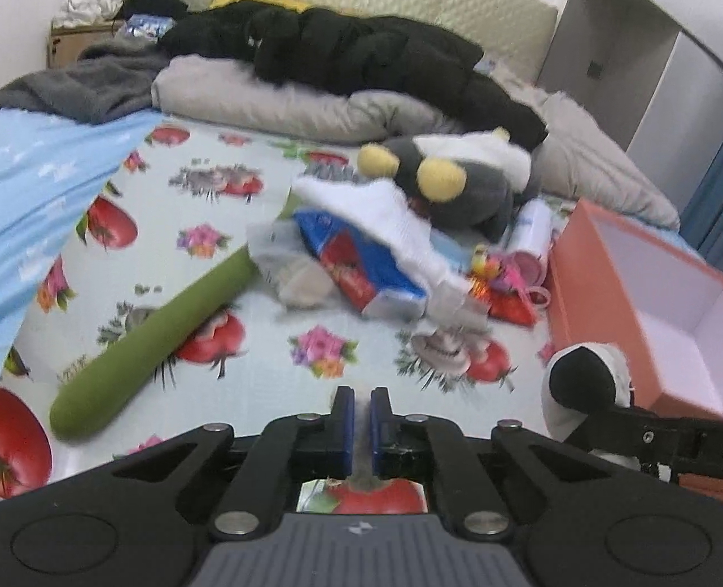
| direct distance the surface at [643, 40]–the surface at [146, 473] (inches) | 97.7 |
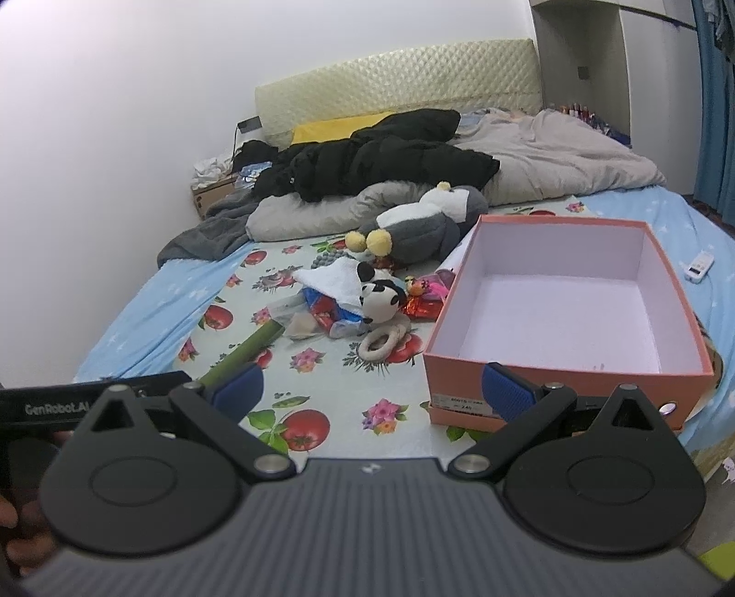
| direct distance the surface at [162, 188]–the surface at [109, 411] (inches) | 80.6 |
